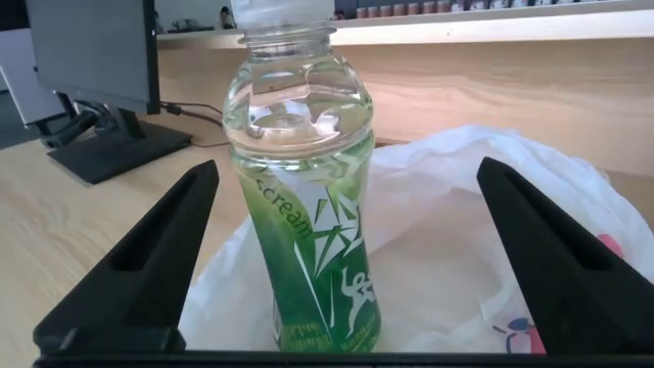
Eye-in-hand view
Which is nearer in depth, the point at [386, 101] or the point at [406, 216]?
The point at [406, 216]
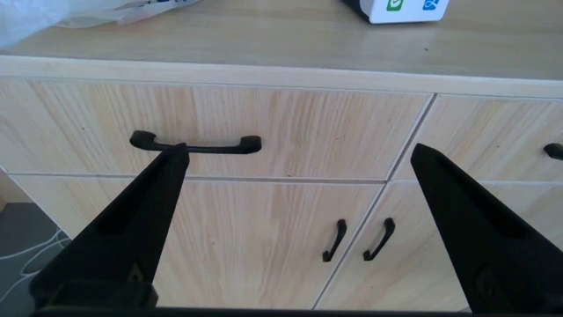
Which is nearer in depth, the point at [193, 261] or the point at [327, 106]?
The point at [327, 106]
